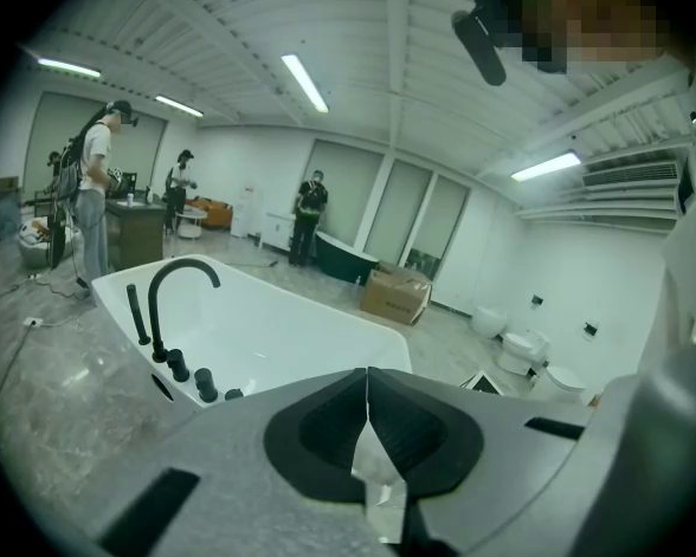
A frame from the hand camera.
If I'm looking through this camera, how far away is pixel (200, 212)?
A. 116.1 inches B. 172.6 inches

A.

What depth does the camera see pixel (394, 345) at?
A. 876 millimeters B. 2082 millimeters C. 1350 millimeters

A.

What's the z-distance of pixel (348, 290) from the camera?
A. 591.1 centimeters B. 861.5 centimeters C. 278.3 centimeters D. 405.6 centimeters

C.

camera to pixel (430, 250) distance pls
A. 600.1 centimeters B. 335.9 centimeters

B.

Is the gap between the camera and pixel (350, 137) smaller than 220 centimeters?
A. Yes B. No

B.

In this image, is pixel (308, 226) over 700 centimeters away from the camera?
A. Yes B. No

B.

